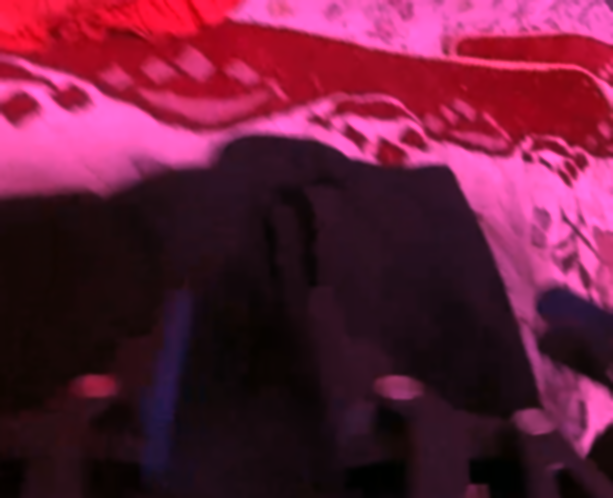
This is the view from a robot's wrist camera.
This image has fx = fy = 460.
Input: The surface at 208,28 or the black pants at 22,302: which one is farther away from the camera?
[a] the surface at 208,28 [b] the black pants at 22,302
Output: [a] the surface at 208,28
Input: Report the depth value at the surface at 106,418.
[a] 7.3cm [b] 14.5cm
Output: [a] 7.3cm
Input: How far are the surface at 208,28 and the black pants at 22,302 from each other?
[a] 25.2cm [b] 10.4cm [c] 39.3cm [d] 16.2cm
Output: [a] 25.2cm
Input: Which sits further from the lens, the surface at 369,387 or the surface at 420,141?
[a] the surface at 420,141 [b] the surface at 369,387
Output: [a] the surface at 420,141
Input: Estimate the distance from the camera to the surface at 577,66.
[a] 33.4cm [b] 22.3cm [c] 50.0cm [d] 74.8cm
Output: [c] 50.0cm
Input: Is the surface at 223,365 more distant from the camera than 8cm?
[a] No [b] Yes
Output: [b] Yes
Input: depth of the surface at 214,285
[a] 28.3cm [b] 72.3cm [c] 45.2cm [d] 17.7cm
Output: [d] 17.7cm
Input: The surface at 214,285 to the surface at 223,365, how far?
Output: 3.2cm.
